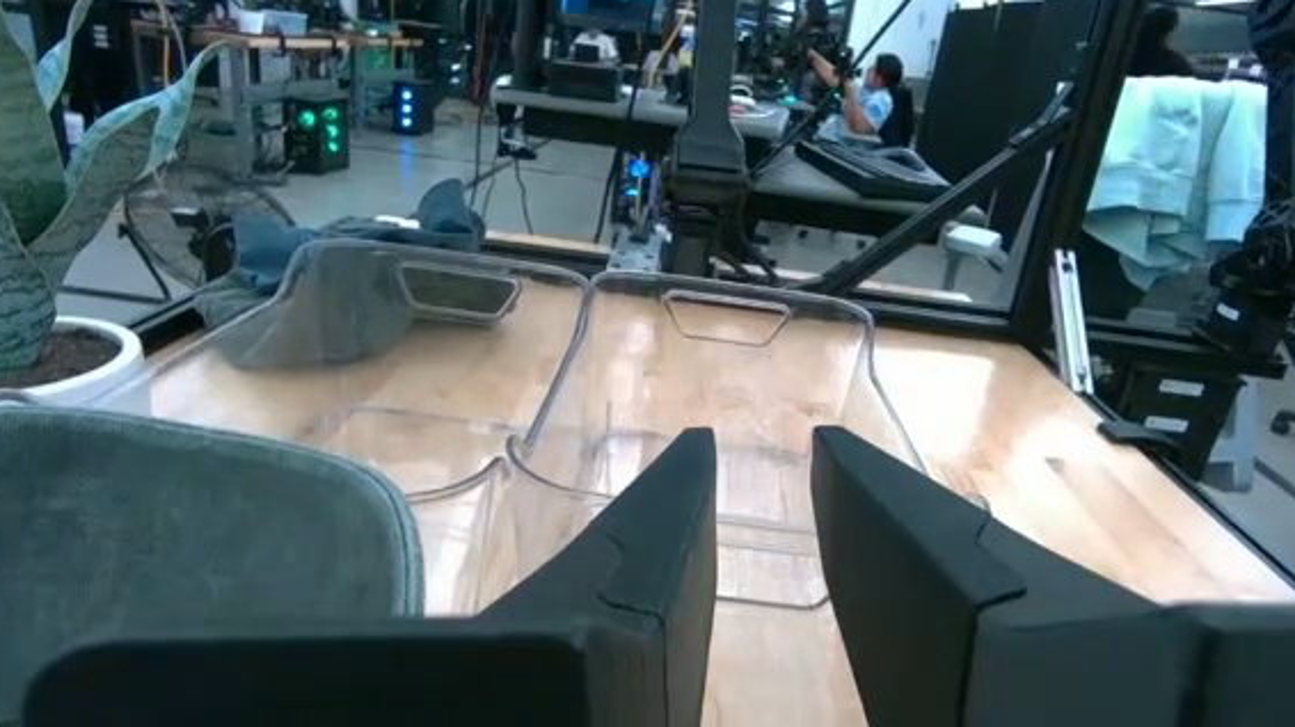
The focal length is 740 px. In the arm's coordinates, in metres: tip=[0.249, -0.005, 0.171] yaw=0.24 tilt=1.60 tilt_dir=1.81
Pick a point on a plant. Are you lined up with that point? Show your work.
Plant: pixel (30, 204)
Spot straight below the gripper: below the picture
Offset right in the picture ≈ -0.274 m
Offset up in the picture ≈ 0.198 m
Picture right, in the arm's axes = (cos(yaw), sin(yaw)) = (cos(0.24), sin(0.24)) = (0.971, 0.238)
Picture up, in the arm's axes = (-sin(yaw), cos(yaw)) = (-0.238, 0.971)
Move = offset right × picture right + offset up × picture up = -0.274 × (0.971, 0.238) + 0.198 × (-0.238, 0.971) = (-0.313, 0.127) m
New position = tip + move = (0.249, -0.005) + (-0.313, 0.127) = (-0.064, 0.122) m
Distance to move = √((-0.313)² + 0.127²) = 0.338 m
Lined up (within 0.02 m)? 0.338 ≥ 0.02, so no
